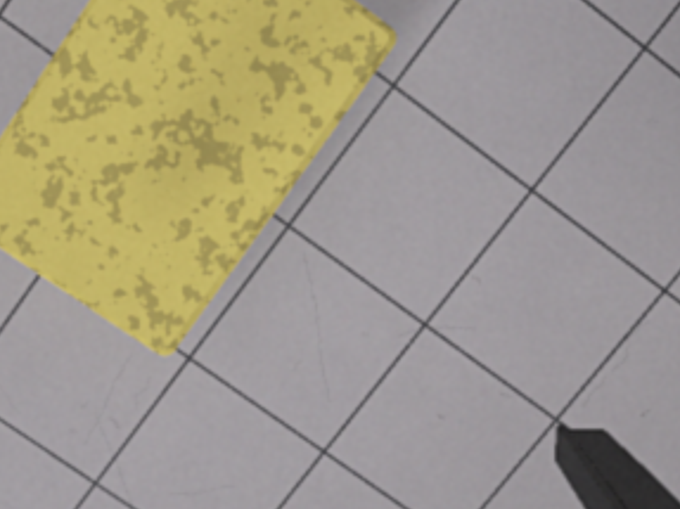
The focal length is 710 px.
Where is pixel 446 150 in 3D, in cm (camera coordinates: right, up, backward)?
(2.9, 2.8, -19.1)

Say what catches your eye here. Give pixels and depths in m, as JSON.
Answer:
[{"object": "sponge", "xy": [174, 117], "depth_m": 0.160}]

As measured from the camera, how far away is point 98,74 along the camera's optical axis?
6.17 inches

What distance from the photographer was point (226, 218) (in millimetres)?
166

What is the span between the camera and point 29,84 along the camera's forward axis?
0.18m

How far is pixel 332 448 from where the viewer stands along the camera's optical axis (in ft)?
0.69

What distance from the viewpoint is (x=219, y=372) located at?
8.03 inches

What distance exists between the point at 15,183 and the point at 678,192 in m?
0.17

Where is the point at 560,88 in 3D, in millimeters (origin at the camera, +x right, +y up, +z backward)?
(58, 44, -189)

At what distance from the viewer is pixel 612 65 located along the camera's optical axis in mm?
188

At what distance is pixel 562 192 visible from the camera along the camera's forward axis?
0.20m

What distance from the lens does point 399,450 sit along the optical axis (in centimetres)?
21.1

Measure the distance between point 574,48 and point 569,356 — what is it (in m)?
0.09
